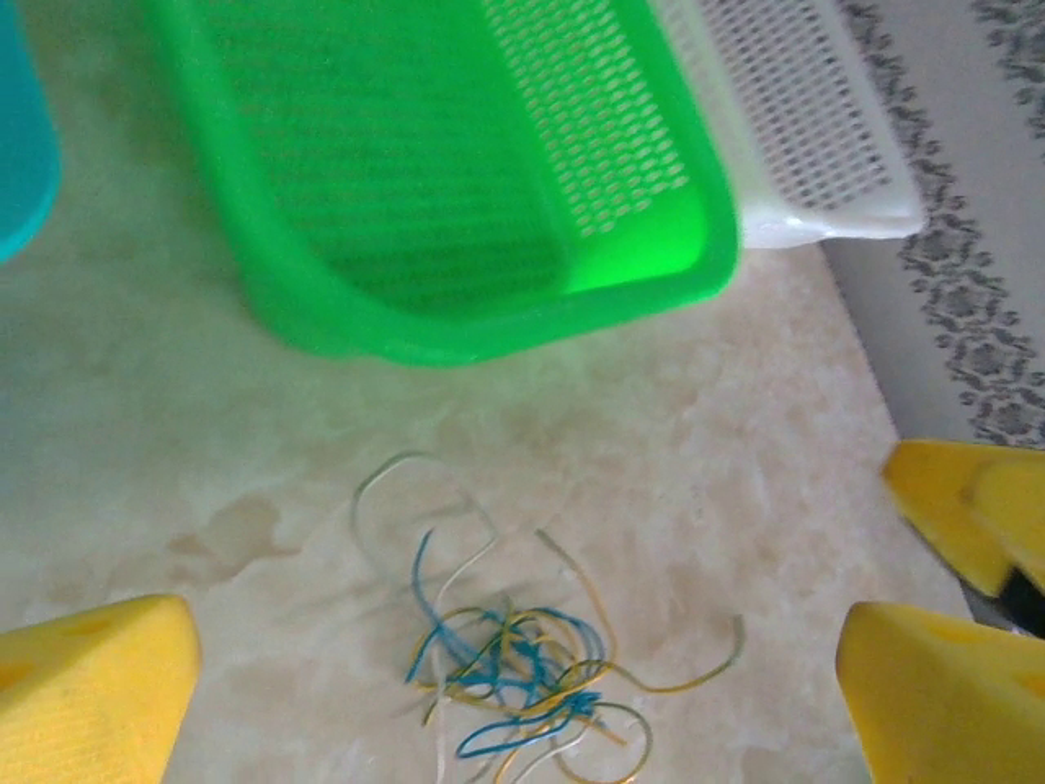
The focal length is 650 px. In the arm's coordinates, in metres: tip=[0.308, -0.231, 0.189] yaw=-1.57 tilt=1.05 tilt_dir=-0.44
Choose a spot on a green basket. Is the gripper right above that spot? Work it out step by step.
Green basket: at (454, 180)
Going straight down, the gripper lands at: (211, 669)
Error right in the picture ≈ 0.072 m
Error up in the picture ≈ 0.250 m
Picture right, in the arm's axes = (cos(yaw), sin(yaw)) = (cos(-1.57), sin(-1.57)) = (0.001, -1.000)
Picture up, in the arm's axes = (-sin(yaw), cos(yaw)) = (1.000, 0.001)
Move = error right × picture right + error up × picture up = 0.072 × (0.001, -1.000) + 0.250 × (1.000, 0.001) = (0.250, -0.072) m
Goal = tip + move = (0.308, -0.231) + (0.250, -0.072) = (0.558, -0.303) m
Distance to move = √(0.250² + (-0.072)²) = 0.260 m
Lined up (within 0.02 m)? 0.260 ≥ 0.02, so no
